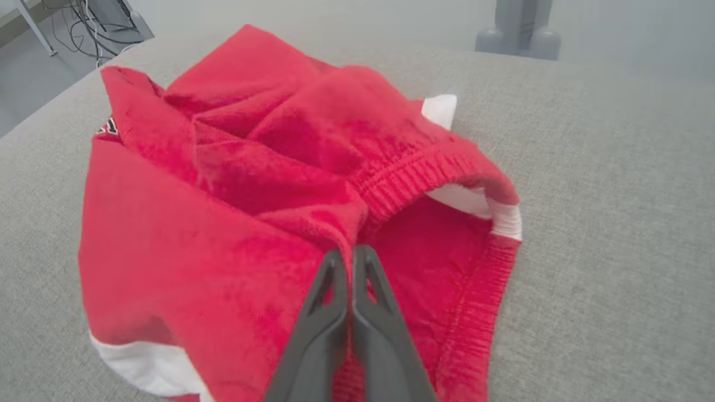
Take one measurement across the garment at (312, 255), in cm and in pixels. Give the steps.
Actual size ≈ 18.4 cm
Endpoints: (82, 222), (504, 284)
Size in pixels = √((504 - 82)² + (284 - 222)²) = 427 px
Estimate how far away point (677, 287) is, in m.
0.147
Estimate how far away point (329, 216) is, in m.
0.113
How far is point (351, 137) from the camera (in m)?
0.131
